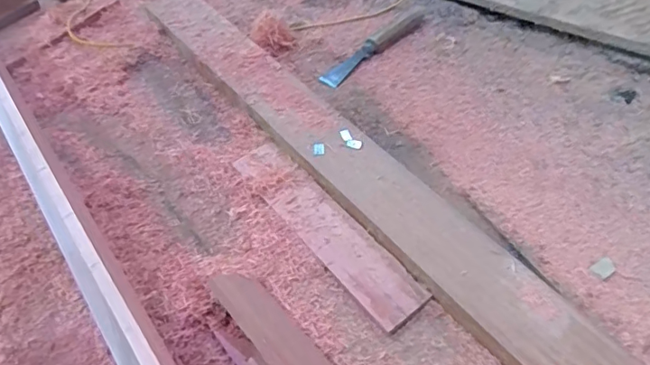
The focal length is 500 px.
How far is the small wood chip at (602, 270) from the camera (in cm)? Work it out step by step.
Opposite edges: (592, 273), (610, 259)
Physical size ≈ 3.0 cm
Size in pixels = √((610 − 592)² + (273 − 259)²) = 23 px
Depth = focal length × physical size ÷ size in pixels = 500 × 3.0 ÷ 23 = 65.2 cm
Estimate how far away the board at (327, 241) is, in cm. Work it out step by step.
Opposite edges: (247, 153), (411, 315)
Physical size ≈ 32.0 cm
Size in pixels = √((411 − 247)² + (315 − 153)²) = 231 px
Depth = focal length × physical size ÷ size in pixels = 500 × 32.0 ÷ 231 = 69.3 cm
